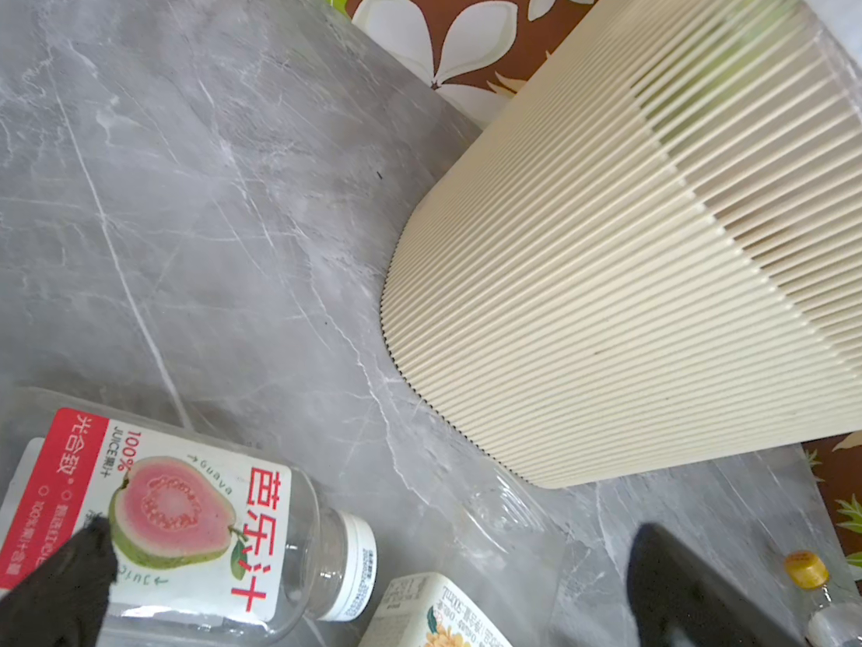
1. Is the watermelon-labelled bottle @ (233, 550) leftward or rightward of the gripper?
Left.
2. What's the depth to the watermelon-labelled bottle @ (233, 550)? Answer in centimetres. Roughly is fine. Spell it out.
Nineteen centimetres.
